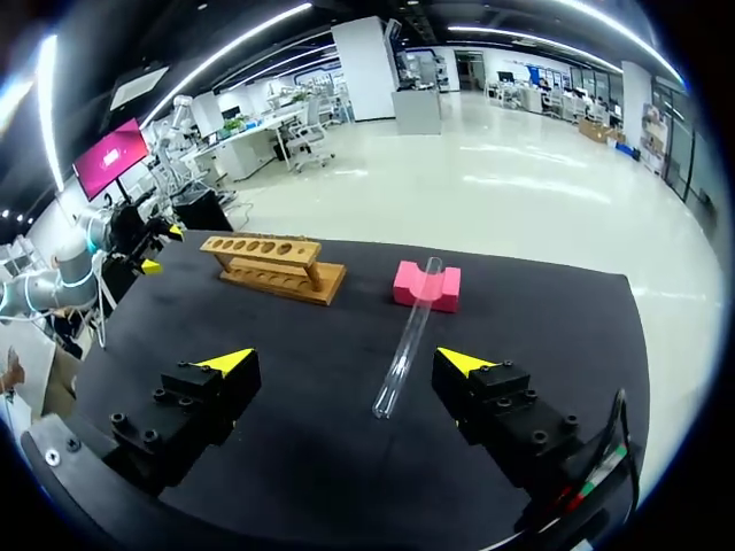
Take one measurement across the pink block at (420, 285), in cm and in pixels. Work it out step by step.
Physical size: about 7.9 cm
Endpoints: (393, 281), (458, 291)
Apparent size = sqrt((458 - 393)^2 + (291 - 281)^2) = 66 px
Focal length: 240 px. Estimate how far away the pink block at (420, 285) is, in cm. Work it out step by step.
Depth = focal length * physical size / apparent size = 240 * 7.9 / 66 = 28.7 cm
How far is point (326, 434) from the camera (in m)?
0.207
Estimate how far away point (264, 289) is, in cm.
37.4
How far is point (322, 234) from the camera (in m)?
1.871
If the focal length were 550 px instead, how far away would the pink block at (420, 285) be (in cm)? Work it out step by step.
Depth = focal length * physical size / apparent size = 550 * 7.9 / 66 = 65.8 cm
